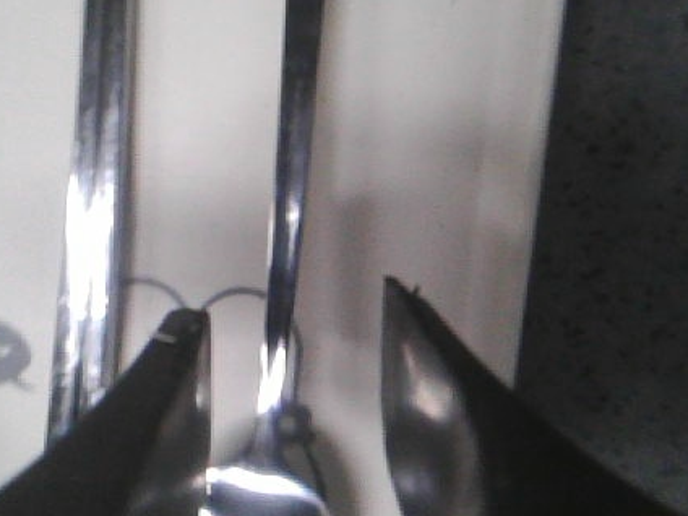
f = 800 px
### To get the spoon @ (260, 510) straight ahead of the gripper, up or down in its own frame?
down

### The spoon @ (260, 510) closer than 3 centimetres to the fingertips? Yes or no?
no

